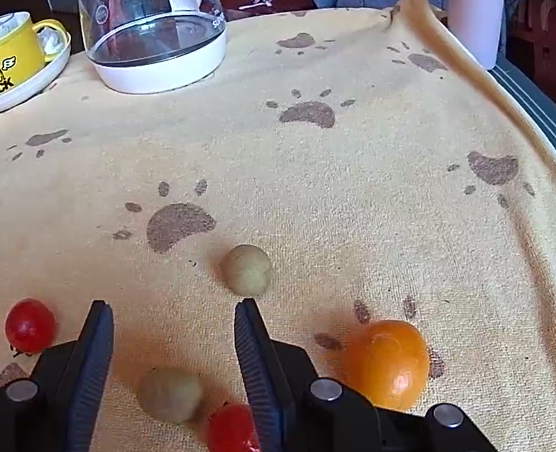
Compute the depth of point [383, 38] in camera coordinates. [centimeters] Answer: 42.6 centimeters.
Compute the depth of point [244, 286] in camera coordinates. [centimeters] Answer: 21.0 centimeters.
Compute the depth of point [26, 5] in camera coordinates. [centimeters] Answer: 388.5 centimeters.
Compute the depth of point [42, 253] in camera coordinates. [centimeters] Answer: 24.4 centimeters.
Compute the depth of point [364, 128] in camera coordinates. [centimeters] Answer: 31.5 centimeters.
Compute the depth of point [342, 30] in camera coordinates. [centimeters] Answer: 46.2 centimeters.
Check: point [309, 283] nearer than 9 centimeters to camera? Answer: No.
